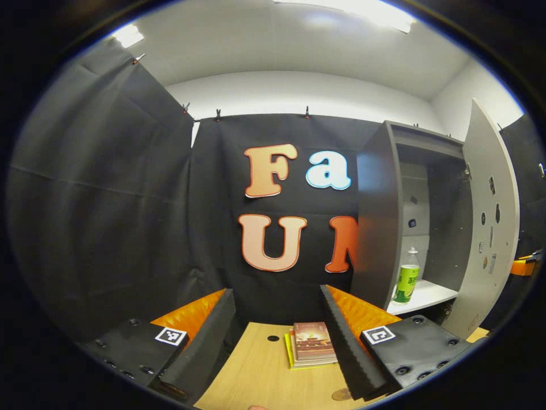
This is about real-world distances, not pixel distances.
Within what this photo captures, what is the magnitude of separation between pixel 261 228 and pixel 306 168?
0.421 meters

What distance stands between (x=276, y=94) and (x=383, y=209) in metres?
1.419

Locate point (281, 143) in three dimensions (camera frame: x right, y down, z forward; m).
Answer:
(0.049, -0.399, 0.981)

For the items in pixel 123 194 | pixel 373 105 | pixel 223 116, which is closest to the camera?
pixel 123 194

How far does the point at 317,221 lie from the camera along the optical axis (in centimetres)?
86.3

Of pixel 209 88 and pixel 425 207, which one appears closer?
pixel 425 207

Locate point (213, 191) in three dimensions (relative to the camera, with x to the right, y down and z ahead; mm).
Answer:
(-326, -84, 958)

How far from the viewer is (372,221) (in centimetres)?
55.8

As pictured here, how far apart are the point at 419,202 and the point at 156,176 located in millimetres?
1187

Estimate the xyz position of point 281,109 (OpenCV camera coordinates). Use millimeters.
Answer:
(59, -748, 1099)

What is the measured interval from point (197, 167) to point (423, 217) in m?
1.206

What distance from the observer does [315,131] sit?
3.201 feet

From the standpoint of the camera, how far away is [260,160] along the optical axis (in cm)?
96.2

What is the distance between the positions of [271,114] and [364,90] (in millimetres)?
1221

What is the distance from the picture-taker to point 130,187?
1.697 feet

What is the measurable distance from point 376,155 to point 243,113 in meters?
1.000

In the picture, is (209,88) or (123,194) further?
(209,88)

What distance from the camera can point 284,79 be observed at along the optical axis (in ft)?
4.579

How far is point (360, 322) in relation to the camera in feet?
0.261

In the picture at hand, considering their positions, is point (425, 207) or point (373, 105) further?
point (373, 105)

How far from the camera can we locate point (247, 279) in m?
0.879

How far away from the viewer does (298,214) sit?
0.883 m

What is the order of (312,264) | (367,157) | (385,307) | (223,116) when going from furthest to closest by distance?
(223,116) → (312,264) → (367,157) → (385,307)
